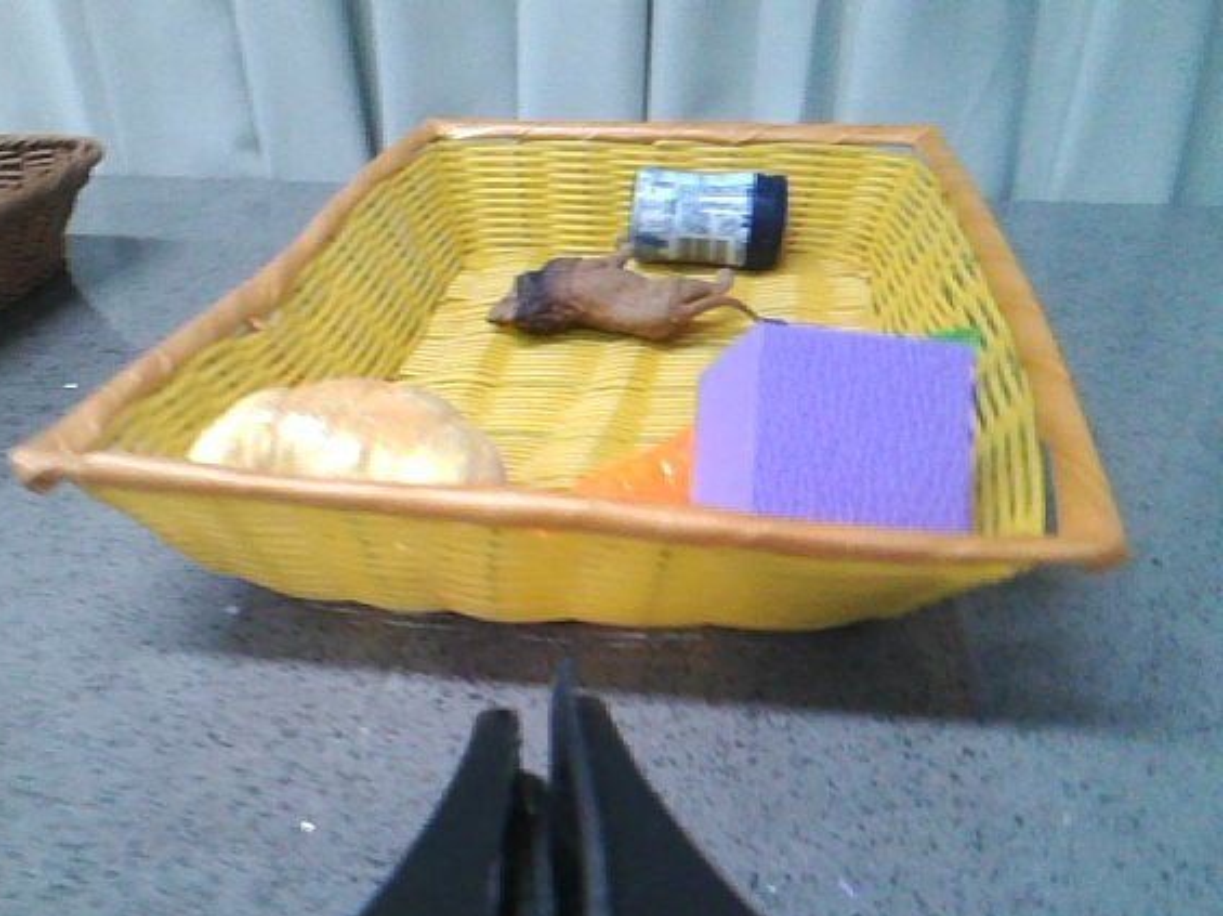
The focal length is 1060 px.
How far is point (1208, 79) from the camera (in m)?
0.64
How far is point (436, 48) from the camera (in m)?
0.72
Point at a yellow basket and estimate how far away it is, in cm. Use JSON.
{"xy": [553, 553], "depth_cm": 28.0}
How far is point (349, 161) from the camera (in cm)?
77.2
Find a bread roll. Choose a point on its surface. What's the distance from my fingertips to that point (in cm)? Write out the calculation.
Where the fingertips would meet: pixel (550, 787), depth ≈ 11.7 cm
Bread roll: pixel (347, 434), depth ≈ 32.6 cm
Ahead = object depth − fingertip depth = 32.6 − 11.7 = 20.9 cm
Right of the fingertips ≈ -5.7 cm
Down from the fingertips ≈ -5.0 cm
Total distance = √(ahead² + right² + down²) = √(20.9² + (-5.7)² + (-5.0)²) = 22.2 cm
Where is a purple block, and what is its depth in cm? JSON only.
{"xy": [838, 423], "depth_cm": 28.4}
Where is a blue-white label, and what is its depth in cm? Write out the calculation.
Position in the image: (708, 217)
Edges: (634, 211), (752, 221)
Size in the image = √((752 − 634)² + (221 − 211)²) = 118 px
Real size ≈ 6.0 cm
Distance = focal length × real size / size in the image = 1060 × 6.0 / 118 = 53.9 cm
